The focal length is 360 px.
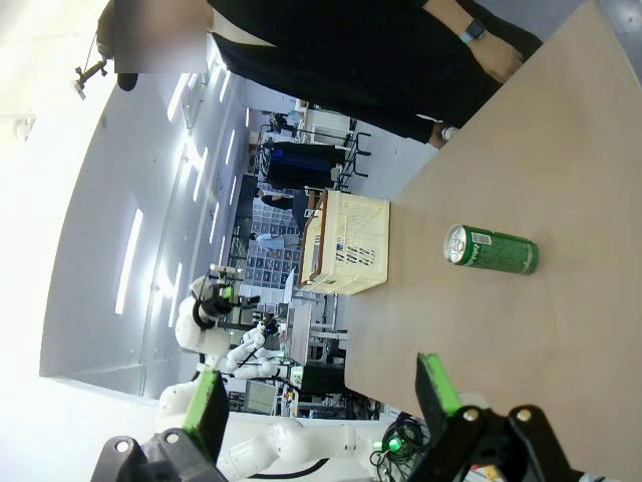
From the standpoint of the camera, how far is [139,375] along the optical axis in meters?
3.377

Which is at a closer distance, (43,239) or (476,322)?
(476,322)

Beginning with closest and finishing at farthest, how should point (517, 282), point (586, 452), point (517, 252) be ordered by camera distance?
point (586, 452)
point (517, 252)
point (517, 282)

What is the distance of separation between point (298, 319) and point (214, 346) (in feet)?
7.479

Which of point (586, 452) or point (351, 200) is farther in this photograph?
point (351, 200)

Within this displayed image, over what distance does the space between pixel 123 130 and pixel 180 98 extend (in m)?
1.483

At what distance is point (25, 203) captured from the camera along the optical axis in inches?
70.91

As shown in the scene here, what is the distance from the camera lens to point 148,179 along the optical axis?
342.5 centimetres

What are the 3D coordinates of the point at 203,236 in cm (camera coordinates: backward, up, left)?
(-486.0, 16.3, 160.0)

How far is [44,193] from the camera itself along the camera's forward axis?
6.231 feet

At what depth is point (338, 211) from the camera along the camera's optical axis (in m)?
1.034

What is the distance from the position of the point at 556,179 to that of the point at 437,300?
37.3cm

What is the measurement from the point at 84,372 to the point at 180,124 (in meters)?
3.077

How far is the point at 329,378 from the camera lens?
2.826 m

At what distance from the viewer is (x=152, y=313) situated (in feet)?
12.355

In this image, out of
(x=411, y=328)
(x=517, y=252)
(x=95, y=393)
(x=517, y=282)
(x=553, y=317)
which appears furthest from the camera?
(x=95, y=393)

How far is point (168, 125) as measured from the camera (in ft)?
12.226

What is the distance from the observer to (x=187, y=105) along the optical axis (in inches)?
167.21

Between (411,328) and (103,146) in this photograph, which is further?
(103,146)

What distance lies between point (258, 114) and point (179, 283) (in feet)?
8.904

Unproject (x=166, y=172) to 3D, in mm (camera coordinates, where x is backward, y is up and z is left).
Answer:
(-3871, 874, 1756)

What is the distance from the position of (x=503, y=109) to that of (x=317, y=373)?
8.571ft

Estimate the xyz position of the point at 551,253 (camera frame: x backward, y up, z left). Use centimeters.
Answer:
(-42.3, -0.7, -31.5)
